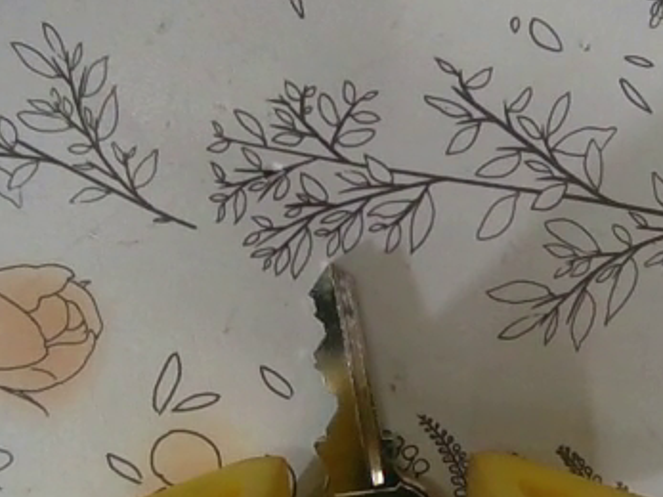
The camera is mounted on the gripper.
From the viewpoint of this shot, is pixel x=25, y=341 under 50mm away? Return a boolean.
False
Is pixel x=367, y=123 nearer than 42mm to the camera or not? Return a boolean.
False
What is the distance between pixel x=654, y=308 and pixel x=16, y=274, measured point to point? Answer in mm. No need to be exact. Tell me briefly.
Around 81mm, point to point.
